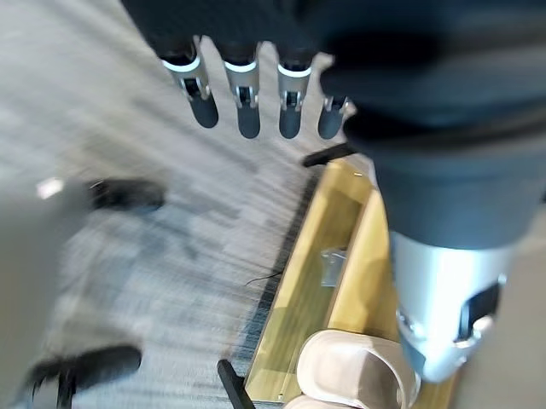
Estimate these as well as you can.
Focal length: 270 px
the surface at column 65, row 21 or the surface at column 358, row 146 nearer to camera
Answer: the surface at column 358, row 146
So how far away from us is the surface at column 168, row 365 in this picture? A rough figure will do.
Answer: 61 cm
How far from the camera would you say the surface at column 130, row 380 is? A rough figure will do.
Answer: 57 cm
